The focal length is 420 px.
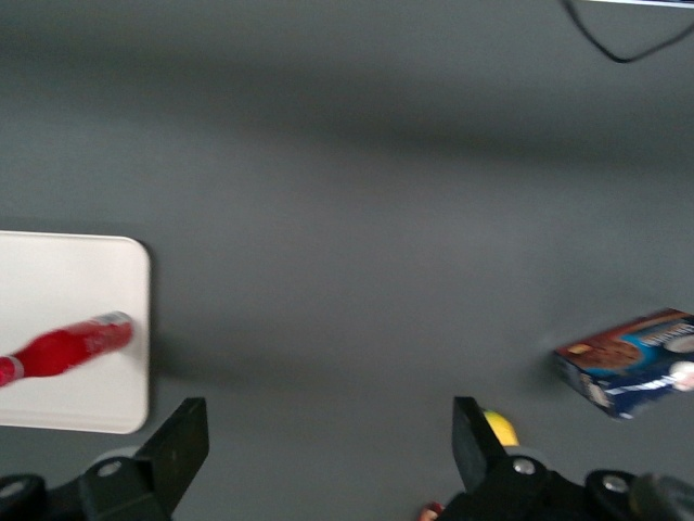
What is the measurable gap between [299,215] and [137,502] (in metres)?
0.47

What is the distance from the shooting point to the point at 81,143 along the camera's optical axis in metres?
0.54

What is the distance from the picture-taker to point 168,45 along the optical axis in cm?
53.1

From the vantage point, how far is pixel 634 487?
8.6 cm

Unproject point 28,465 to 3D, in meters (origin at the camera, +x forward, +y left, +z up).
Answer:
(0.576, 0.449, -0.284)

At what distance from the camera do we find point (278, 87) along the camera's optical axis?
0.53 m

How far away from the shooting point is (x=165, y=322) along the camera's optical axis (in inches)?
21.85

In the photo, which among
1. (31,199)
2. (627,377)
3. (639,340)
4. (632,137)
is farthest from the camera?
(31,199)

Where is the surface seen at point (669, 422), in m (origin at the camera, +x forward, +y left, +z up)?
(0.533, -0.409, -0.209)

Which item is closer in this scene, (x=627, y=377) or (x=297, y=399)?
(x=627, y=377)

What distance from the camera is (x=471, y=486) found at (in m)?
0.11

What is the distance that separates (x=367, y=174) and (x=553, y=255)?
257mm

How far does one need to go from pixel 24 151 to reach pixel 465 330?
0.63m

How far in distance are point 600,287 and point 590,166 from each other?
152 mm

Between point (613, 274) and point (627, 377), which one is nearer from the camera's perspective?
point (627, 377)

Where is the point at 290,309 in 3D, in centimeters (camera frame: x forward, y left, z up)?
(54.6, 8.1, -6.4)

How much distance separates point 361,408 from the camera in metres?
0.55

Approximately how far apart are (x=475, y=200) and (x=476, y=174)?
0.03 meters

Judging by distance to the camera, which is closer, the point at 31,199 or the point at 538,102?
the point at 538,102

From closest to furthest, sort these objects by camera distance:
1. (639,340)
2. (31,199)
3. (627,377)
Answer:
1. (627,377)
2. (639,340)
3. (31,199)

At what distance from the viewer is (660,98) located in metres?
0.51

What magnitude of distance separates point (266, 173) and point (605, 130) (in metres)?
0.43

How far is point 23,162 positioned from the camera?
549 mm
